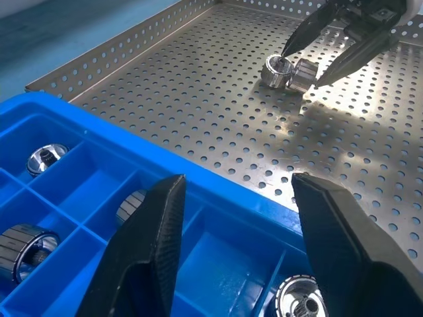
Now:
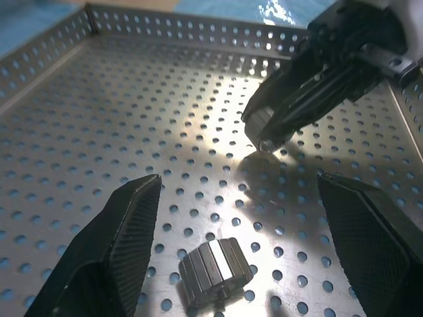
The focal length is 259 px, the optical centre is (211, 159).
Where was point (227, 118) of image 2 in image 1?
hidden
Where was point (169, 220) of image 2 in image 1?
[258, 107]
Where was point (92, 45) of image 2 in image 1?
[218, 9]
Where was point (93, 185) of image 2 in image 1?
[216, 84]
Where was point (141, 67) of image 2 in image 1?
[251, 26]
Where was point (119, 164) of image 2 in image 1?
[232, 76]
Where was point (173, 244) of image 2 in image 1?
[259, 117]
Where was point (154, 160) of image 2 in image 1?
[253, 78]
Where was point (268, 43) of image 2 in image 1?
hidden
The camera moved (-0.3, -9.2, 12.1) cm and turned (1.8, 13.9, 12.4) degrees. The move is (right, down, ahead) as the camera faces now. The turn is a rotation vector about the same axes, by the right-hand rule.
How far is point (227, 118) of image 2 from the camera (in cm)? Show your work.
In image 1: hidden, so can't triangulate
Depth ≈ 24.2 cm
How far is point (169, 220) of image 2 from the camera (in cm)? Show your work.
In image 1: (258, 107)
Lens distortion: small
Corrected for the turn = (258, 107) rotated by (-1.8, -13.9, -12.4) degrees = (184, 114)
Shift in y = 114 - 220 = -106 px
Pixels from centre = 114 - 159 = -45 px
Depth = (focal length · move down - pixels from centre · move ahead) / shift = (259 · (-9.2) - (-45) · 12.1) / (-106) = (-2382.8 - (-544.5)) / (-106) = -1838.3 / (-106) = 17.3 cm
